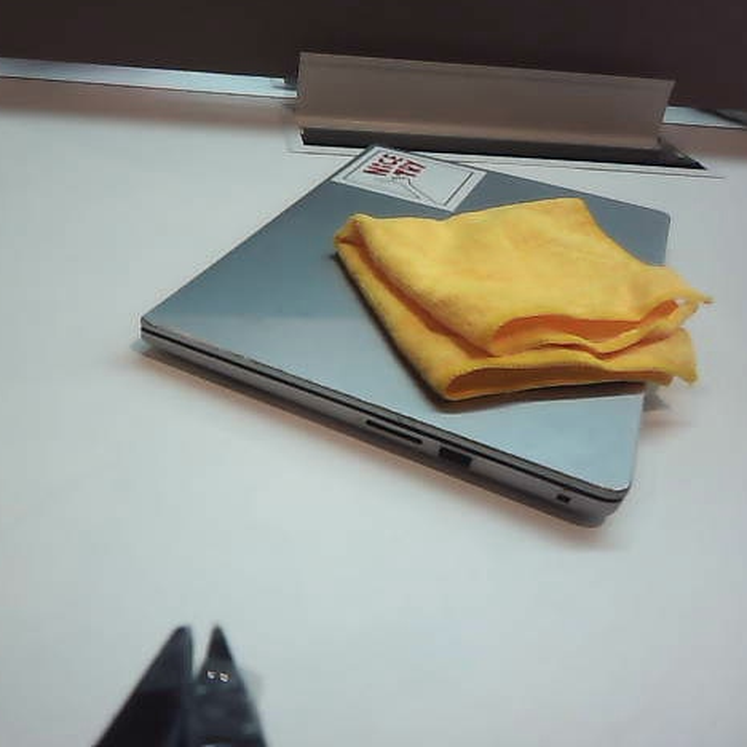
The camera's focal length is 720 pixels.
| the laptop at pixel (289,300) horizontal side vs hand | Right |
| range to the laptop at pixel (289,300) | 38 cm |
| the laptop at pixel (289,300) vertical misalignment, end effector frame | Down by 7 cm |
